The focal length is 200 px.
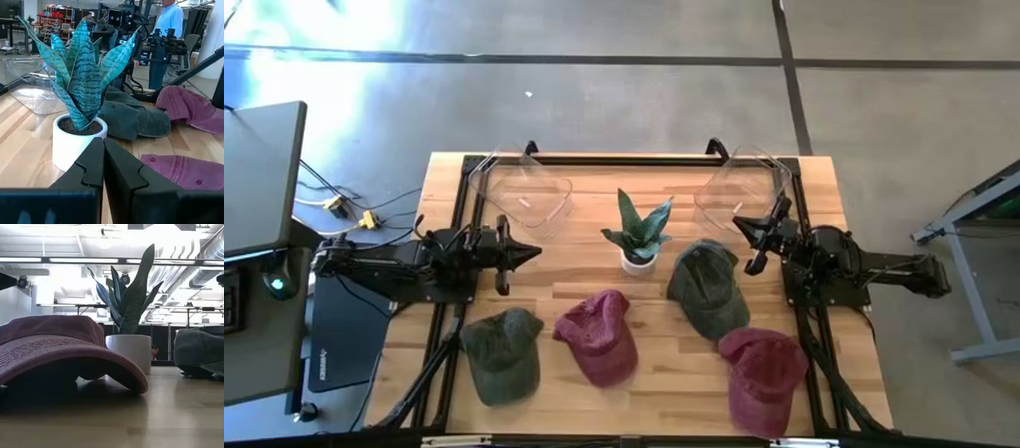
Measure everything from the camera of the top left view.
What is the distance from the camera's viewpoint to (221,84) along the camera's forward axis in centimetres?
79.3

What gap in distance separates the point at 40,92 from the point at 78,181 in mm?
588

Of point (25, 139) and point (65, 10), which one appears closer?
point (25, 139)

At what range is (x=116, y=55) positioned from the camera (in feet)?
1.113

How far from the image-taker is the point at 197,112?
615 mm

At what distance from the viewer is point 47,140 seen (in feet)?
1.345

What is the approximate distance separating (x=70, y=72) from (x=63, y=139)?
4.44 inches

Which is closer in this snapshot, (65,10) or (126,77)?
(126,77)

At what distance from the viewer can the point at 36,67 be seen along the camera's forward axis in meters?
0.621

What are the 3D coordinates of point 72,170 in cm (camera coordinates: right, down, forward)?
(-1.3, 2.0, 6.8)

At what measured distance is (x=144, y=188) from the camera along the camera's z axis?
5.9 cm

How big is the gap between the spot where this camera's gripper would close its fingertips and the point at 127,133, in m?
0.373

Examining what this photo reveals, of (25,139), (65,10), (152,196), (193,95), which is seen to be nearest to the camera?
(152,196)

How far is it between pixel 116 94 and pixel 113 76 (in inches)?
12.70

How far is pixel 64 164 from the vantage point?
1.149 ft

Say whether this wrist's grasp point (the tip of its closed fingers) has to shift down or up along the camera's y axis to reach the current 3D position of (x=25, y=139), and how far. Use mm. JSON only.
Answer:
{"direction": "down", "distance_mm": 36}

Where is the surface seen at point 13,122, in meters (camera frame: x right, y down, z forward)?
(-0.234, 0.025, 0.457)

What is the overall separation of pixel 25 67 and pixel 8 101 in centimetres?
12.3

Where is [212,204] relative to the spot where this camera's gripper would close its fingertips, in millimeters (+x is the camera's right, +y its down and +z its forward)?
(21, -3, -72)

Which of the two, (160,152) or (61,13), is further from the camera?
(61,13)

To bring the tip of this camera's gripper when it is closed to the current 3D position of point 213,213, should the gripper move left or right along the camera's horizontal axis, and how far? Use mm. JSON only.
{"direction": "right", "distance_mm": 22}

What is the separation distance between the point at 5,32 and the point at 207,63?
463.7 cm

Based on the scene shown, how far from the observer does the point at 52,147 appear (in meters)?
0.400

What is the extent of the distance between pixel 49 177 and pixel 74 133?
85 mm

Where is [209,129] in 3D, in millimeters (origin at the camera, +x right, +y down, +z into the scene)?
(277, 51, 614)

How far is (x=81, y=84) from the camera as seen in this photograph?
302 mm

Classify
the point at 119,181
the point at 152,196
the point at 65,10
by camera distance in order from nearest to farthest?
1. the point at 152,196
2. the point at 119,181
3. the point at 65,10
